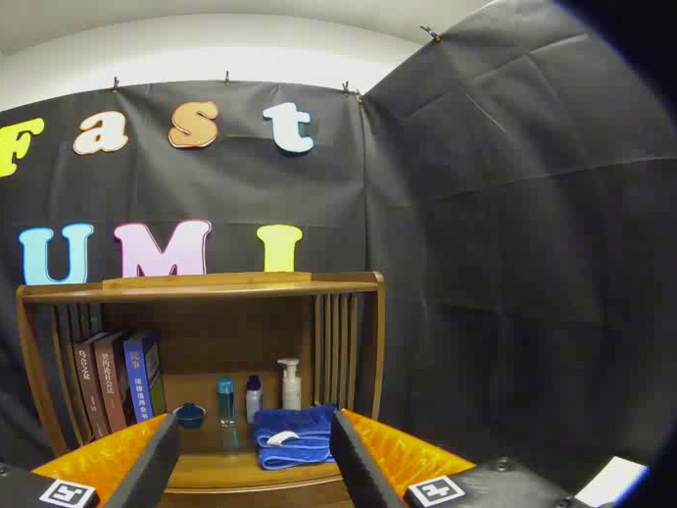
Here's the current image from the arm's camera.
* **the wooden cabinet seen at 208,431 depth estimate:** 22.4 inches
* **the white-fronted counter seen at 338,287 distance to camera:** Not found
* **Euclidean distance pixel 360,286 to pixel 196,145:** 41.4 inches
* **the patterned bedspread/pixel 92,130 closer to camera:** Patterned bedspread not found
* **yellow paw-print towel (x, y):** Yellow paw-print towel not found
